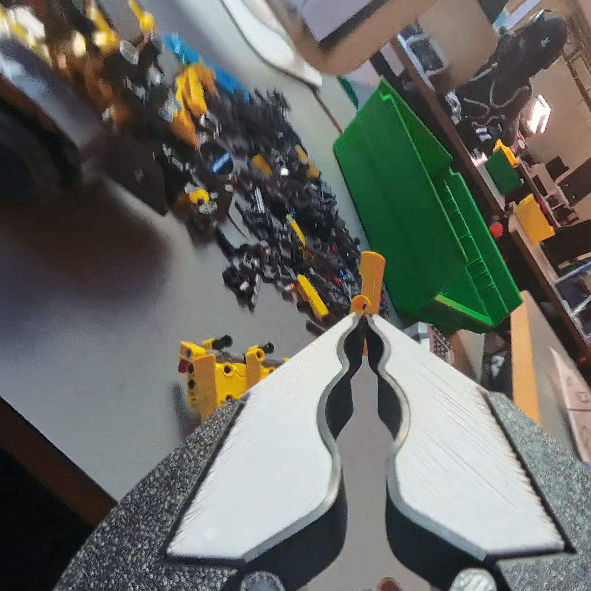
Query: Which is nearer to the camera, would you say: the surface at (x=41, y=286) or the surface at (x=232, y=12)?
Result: the surface at (x=41, y=286)
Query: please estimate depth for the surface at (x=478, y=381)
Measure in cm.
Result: 55.1 centimetres
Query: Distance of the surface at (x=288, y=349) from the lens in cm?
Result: 30.4 centimetres
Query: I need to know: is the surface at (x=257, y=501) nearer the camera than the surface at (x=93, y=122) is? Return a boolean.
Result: true
